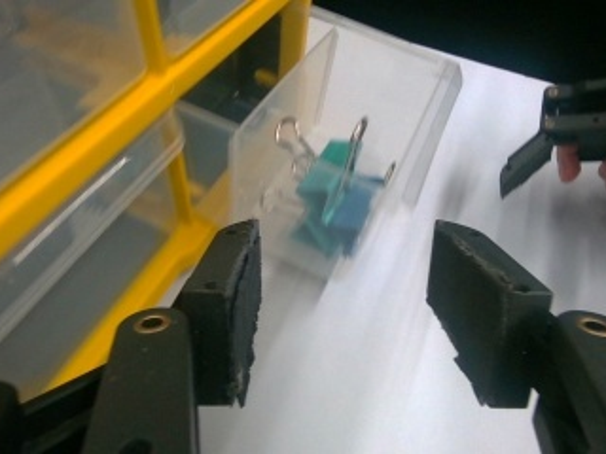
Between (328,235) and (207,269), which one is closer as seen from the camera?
(207,269)

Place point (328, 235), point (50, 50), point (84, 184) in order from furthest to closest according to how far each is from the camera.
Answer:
point (328, 235) > point (84, 184) > point (50, 50)

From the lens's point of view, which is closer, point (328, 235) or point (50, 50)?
point (50, 50)

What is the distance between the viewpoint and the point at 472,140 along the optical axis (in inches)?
13.45

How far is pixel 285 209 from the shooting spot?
0.670 ft

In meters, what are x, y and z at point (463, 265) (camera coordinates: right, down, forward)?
(0.033, 0.008, 0.085)

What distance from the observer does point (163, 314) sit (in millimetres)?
70

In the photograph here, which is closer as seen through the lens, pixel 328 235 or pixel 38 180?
pixel 38 180

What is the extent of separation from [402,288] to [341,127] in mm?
117

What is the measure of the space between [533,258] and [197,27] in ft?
0.82

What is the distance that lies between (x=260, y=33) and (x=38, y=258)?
193 millimetres

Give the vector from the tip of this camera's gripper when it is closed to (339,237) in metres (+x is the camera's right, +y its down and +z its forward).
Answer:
(0.007, -0.002, 0.090)

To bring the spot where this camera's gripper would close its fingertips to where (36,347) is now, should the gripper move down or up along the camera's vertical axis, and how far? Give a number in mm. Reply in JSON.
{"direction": "down", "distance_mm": 39}

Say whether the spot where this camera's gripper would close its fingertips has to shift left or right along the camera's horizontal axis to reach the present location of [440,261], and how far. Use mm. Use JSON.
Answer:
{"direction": "right", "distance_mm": 20}

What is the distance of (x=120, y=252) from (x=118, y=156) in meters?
0.06

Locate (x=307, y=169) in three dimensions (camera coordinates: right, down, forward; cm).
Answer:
(0.2, -2.4, 17.4)

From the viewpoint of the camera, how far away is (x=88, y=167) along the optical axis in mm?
135

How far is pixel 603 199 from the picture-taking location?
31.4cm

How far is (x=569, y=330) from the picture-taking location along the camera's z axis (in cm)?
6.3

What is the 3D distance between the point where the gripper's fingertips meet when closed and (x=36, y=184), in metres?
0.09

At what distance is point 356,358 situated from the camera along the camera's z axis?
224 millimetres

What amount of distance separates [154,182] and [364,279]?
5.35 inches

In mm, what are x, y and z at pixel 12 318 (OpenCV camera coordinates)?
(-86, 27, 122)

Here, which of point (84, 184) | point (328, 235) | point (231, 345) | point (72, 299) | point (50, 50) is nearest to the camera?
point (231, 345)

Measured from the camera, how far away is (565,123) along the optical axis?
0.23 meters

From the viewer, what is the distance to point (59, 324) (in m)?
0.17

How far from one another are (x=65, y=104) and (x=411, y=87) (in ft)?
0.61
